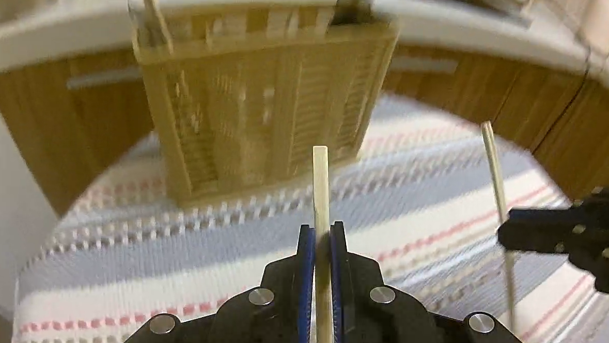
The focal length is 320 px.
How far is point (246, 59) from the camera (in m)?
0.18
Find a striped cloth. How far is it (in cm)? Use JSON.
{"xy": [124, 257], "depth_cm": 20.6}
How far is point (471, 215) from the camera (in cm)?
29.0
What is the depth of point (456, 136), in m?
0.38
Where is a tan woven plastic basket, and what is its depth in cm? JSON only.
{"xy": [250, 85], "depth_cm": 19.4}
